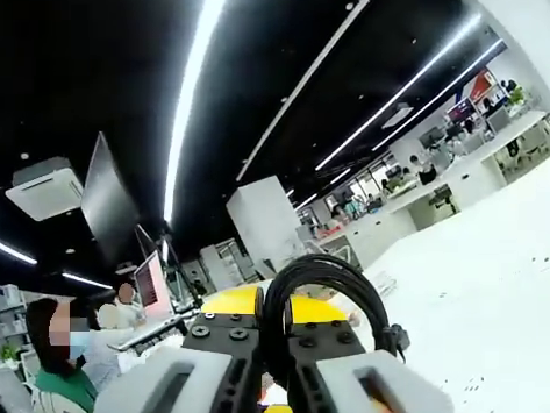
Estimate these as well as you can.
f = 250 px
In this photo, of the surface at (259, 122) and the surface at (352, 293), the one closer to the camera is the surface at (352, 293).
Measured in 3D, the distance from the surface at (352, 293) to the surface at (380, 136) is 5.70 meters.
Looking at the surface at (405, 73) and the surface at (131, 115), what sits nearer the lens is the surface at (131, 115).
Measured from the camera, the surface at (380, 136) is 5.05 meters away.
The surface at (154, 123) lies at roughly 2.59 meters from the camera.
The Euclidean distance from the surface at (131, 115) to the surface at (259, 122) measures 1.83 meters.
